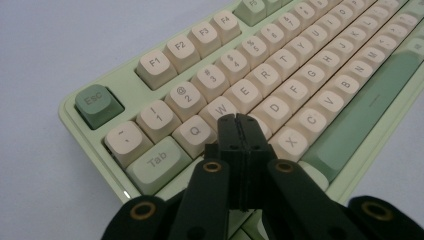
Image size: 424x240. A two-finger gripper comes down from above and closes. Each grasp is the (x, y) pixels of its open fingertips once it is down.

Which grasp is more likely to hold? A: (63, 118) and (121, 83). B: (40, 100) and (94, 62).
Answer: A

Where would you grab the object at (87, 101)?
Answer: [[64, 129], [131, 87]]

